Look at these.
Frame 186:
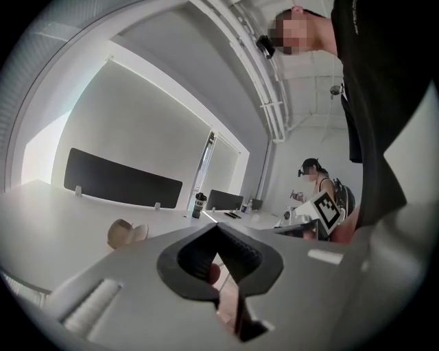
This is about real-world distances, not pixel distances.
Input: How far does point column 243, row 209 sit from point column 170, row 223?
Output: 4.2 ft
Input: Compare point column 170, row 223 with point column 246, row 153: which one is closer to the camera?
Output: point column 170, row 223
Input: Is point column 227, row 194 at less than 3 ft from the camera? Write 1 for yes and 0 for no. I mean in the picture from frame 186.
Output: 0
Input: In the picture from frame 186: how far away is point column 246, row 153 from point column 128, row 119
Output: 5.6 ft
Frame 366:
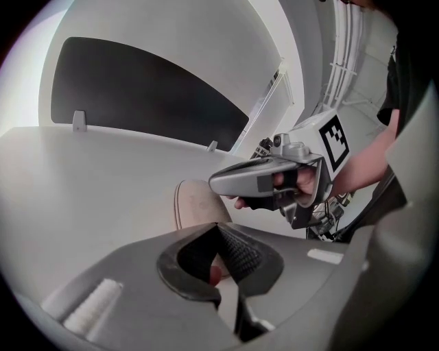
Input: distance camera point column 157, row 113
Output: 0.9 ft
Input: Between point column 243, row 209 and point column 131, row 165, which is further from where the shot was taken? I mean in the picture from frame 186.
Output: point column 243, row 209
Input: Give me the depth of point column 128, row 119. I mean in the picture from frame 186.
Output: 1.9 ft
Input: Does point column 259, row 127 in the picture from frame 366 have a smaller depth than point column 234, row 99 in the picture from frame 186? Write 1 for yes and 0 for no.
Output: 1
